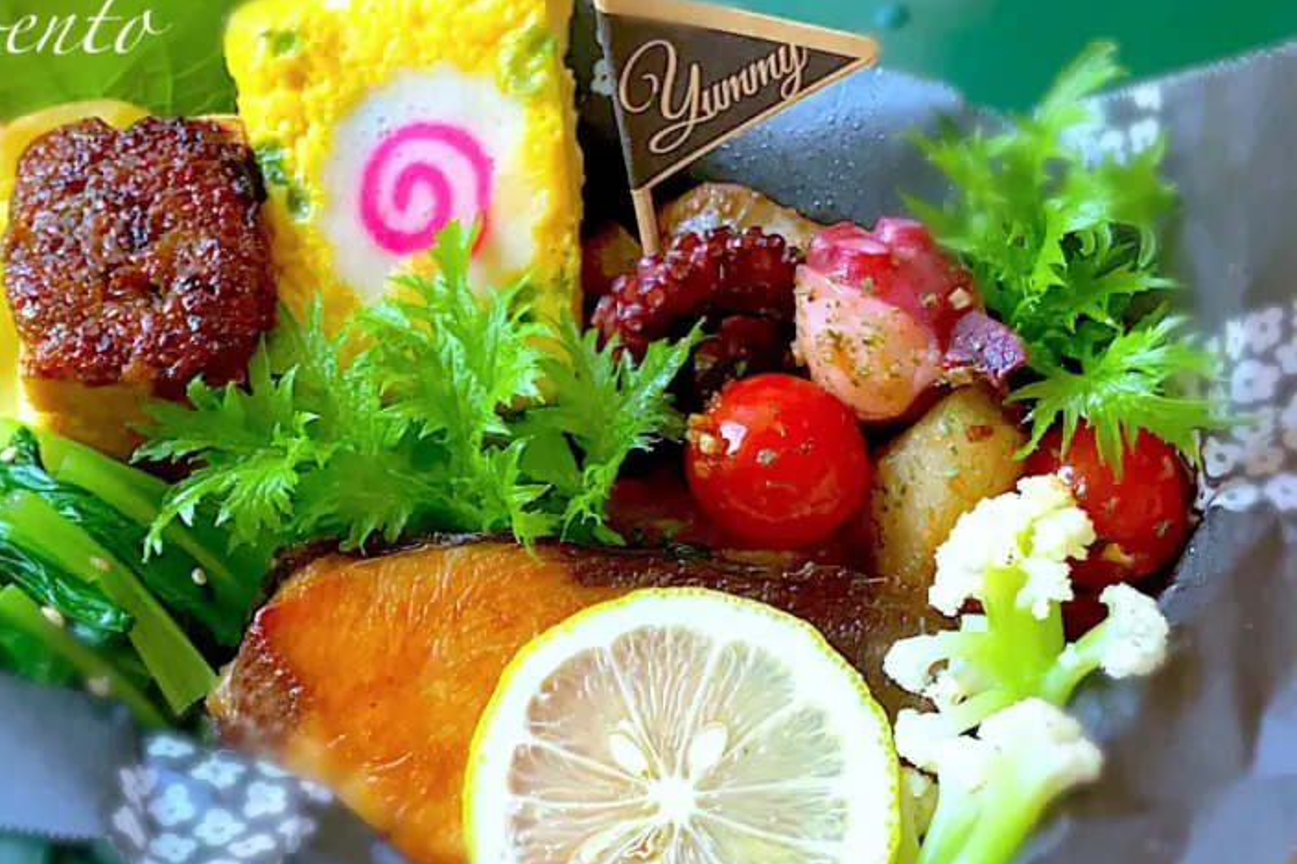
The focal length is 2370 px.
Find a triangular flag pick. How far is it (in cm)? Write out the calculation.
Position in the image: (706, 78)
Opposite edges: (614, 104), (868, 37)
Size in pixels = √((868 - 614)² + (104 - 37)²) = 263 px
True size ≈ 3.4 cm
Depth = focal length · true size / size in pixels = 2370 · 3.4 / 263 = 30.6 cm
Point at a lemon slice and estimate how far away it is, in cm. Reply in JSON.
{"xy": [684, 807], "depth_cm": 27.1}
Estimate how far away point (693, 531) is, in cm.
31.1
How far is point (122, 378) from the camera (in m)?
0.305
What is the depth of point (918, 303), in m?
0.294
